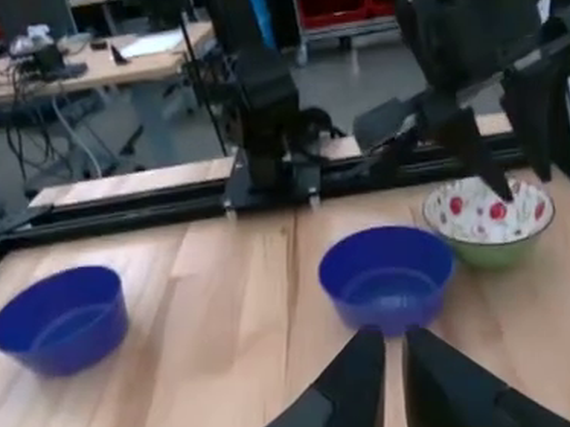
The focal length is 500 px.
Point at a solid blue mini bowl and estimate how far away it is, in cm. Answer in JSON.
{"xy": [69, 313], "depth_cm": 51.1}
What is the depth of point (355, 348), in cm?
9.2
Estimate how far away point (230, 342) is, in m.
0.457
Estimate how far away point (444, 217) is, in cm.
52.1
